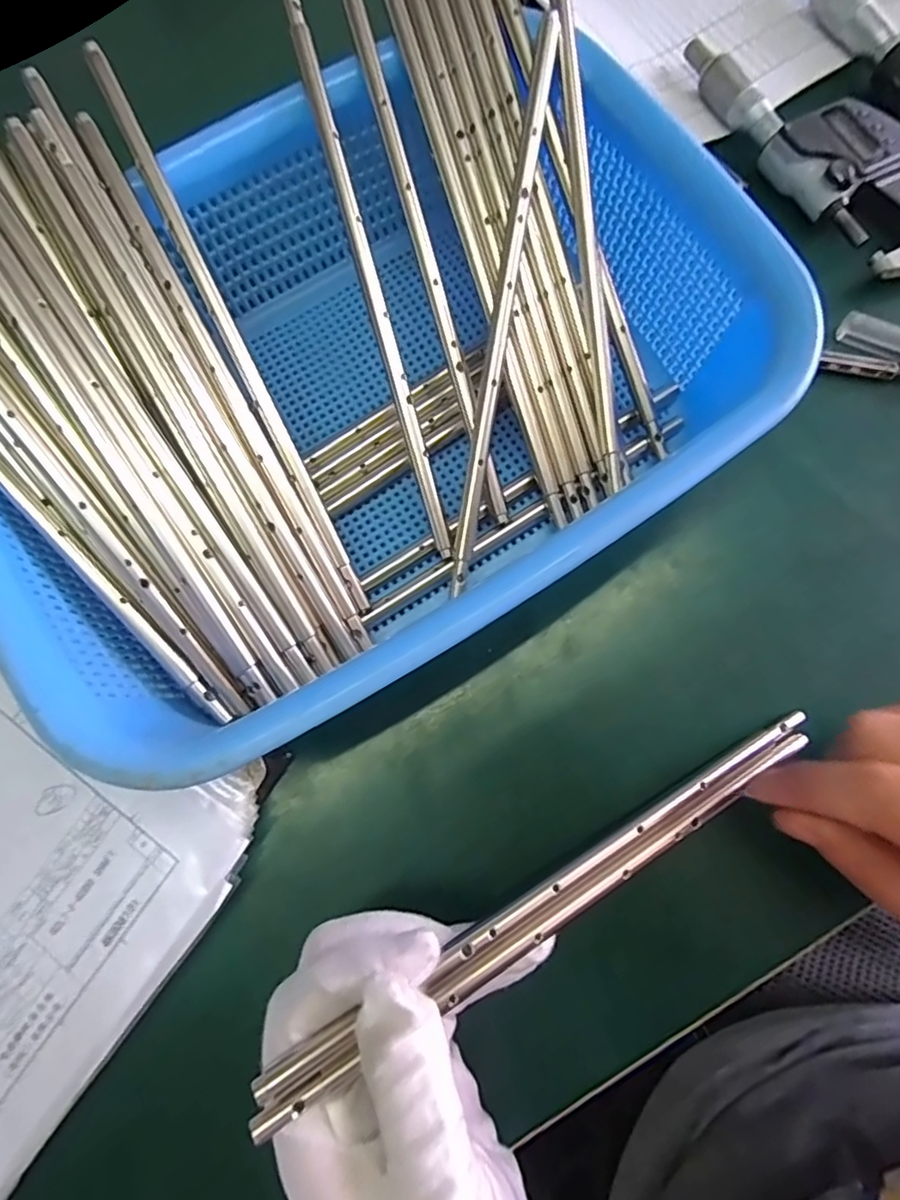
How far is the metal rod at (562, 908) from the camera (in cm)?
19.5
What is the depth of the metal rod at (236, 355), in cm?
22.9
